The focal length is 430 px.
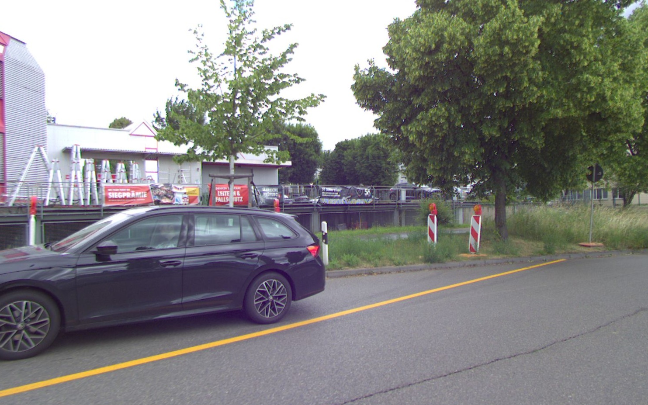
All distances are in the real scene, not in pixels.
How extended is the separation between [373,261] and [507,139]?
283 inches

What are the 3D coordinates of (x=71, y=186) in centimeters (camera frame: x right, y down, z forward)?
(-945, -58, 1583)

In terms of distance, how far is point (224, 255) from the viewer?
518 cm

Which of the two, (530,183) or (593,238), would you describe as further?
(530,183)

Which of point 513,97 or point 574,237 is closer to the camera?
point 513,97

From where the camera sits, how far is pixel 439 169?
46.0 ft

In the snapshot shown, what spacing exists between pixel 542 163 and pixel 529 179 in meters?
0.78

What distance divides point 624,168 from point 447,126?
13867mm

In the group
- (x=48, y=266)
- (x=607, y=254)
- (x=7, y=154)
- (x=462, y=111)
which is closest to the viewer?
(x=48, y=266)

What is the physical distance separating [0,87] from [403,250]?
1696cm

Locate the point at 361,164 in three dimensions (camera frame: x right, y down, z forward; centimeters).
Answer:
(579, -562, 6724)

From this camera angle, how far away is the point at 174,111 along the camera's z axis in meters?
9.79

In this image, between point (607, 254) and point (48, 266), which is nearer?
point (48, 266)

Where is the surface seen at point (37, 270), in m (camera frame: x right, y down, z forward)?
(-2.75, 0.62, 4.06)

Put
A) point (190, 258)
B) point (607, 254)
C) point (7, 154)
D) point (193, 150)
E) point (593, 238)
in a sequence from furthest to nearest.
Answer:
point (7, 154), point (593, 238), point (607, 254), point (193, 150), point (190, 258)

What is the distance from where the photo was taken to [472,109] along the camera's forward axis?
42.2ft

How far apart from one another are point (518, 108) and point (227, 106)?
29.6 feet

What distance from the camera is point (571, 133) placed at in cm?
1419

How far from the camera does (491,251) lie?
1288 centimetres

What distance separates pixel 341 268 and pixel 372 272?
78 cm

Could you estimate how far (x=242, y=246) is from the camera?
528 cm

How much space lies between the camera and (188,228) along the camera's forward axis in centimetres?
539

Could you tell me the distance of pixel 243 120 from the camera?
33.2ft
